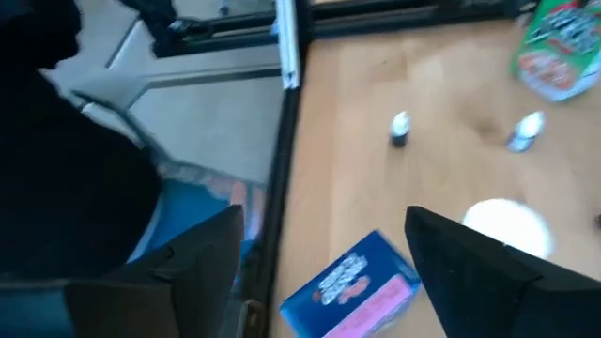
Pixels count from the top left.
### Pretend the robot grabs the white round lid at (x=508, y=225) and brings it to the blue box at (x=352, y=291). Does the gripper carry it left or right in the frame?
Left.

### Would a 4 cm advance along the gripper axis leave the fingertips short of the level of the white round lid at (x=508, y=225)? Yes or no?
Yes.

### Can you tell me whether moving the gripper 5 cm forward would bring its fingertips beyond the blue box at (x=352, y=291)? Yes or no?
Yes.

### The white round lid at (x=508, y=225) won't move. To reach it, does the blue box at (x=352, y=291) go up or down in the image?
Up.

